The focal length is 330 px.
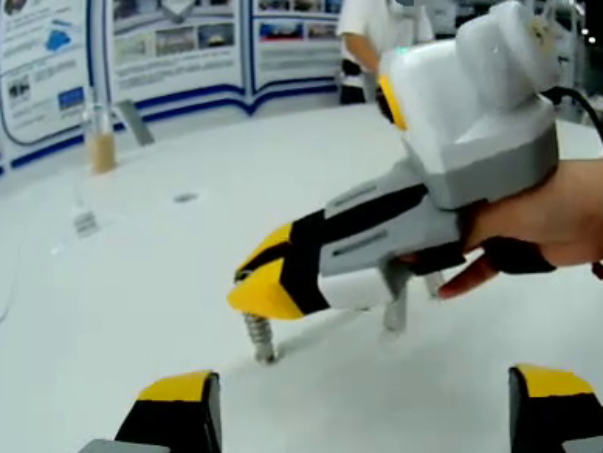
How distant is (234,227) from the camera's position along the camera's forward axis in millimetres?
406

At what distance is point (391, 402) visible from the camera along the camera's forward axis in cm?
17.7

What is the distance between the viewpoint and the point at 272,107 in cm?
239.1

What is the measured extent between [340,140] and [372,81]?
0.817 m

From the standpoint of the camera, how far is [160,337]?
24.5 cm

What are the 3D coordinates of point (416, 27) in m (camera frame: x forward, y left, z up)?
(1.352, -0.534, 1.001)

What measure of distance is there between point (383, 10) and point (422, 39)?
0.303 meters

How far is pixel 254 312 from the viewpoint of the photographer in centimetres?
17.2

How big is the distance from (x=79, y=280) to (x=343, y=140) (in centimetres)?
63.0

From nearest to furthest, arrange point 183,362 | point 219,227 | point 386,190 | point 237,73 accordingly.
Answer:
point 386,190 < point 183,362 < point 219,227 < point 237,73

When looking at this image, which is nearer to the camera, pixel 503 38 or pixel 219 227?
pixel 503 38

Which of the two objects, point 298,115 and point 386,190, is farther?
point 298,115

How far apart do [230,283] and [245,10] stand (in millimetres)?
2274

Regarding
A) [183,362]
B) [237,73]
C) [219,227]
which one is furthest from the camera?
[237,73]

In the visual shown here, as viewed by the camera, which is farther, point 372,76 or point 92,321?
point 372,76

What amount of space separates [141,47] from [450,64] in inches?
86.34

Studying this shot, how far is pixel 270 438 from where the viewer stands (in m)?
0.164

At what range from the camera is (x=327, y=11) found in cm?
225.0

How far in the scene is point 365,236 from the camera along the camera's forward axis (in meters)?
0.146

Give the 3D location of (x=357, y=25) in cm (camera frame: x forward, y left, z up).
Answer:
(124.2, -21.3, 88.4)

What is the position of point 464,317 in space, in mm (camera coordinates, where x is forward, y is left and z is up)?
(230, -126, -73)

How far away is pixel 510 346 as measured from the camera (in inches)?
7.63

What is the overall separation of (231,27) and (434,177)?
233.9cm
